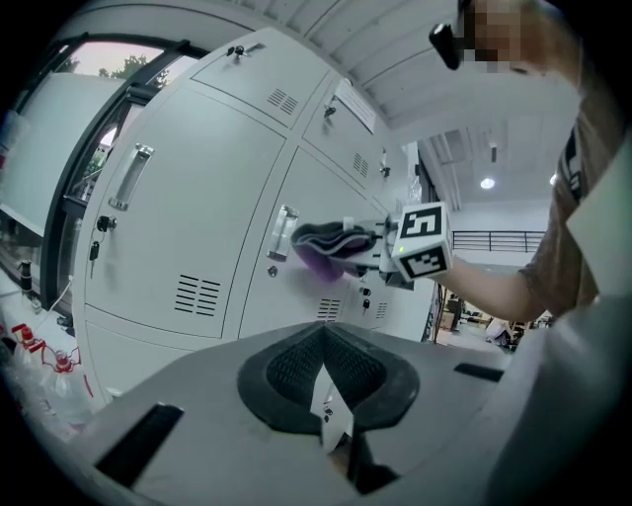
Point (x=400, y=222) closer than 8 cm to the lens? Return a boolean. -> false
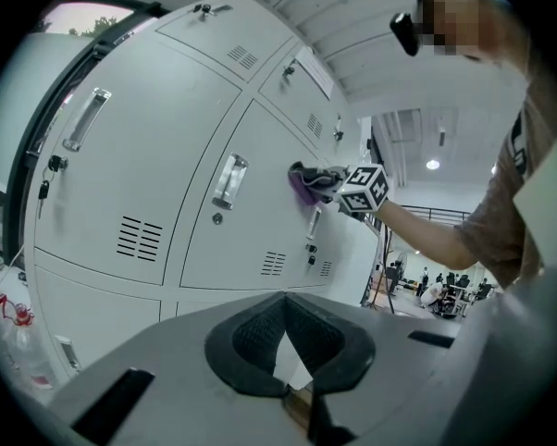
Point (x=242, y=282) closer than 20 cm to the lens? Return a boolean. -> false
